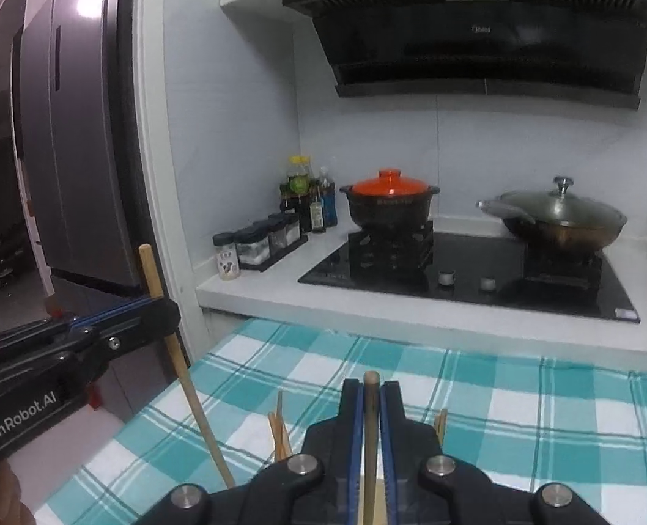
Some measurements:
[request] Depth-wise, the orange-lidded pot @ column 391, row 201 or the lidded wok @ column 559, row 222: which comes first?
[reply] the lidded wok
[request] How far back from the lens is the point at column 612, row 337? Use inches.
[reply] 20.0 inches
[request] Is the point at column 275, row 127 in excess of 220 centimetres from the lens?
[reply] no
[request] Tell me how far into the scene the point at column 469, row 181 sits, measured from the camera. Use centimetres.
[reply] 106.4 centimetres
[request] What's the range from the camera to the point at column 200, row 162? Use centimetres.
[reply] 87.5 centimetres
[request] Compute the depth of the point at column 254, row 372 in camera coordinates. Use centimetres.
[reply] 65.3 centimetres
